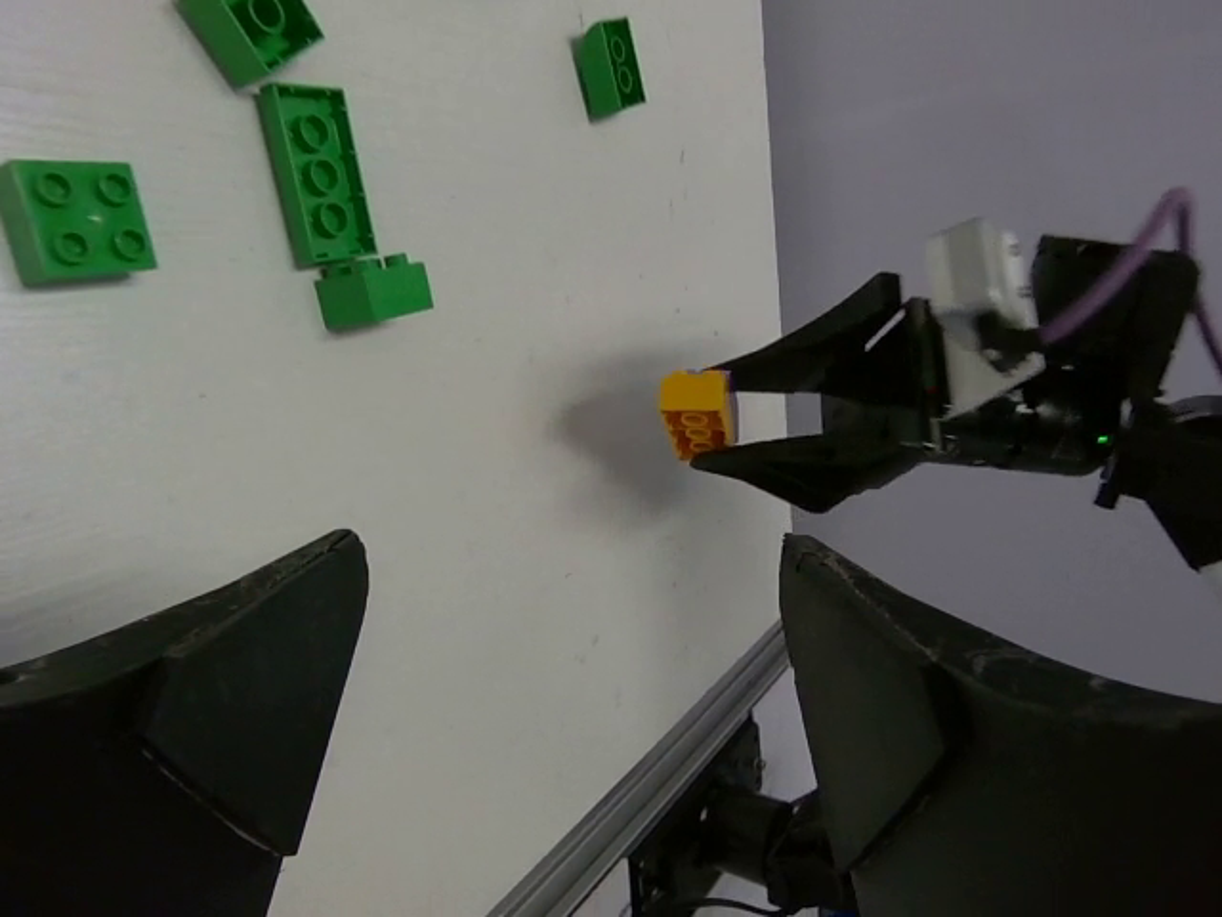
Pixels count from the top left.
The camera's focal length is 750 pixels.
**Question:** Rotating the image by a full turn, which half holds the green brick @ (73, 218), left or right?
**Answer:** left

**Question:** If the green brick @ (73, 218) had been mistakenly moved to exactly where the small orange-yellow studded plastic brick @ (697, 400) is, which way would it need to go back in the image, left or right?
**Answer:** left

**Question:** From the camera's view, which side of the long green lego @ (371, 291) should I push, left or right, to slide it away from the small orange-yellow studded plastic brick @ (697, 400)?
**Answer:** right

**Question:** If you crop this photo from the bottom edge upward, is the green brick @ (73, 218) the last of the two to be cut away, compared with the small orange-yellow studded plastic brick @ (697, 400)?
**Answer:** yes

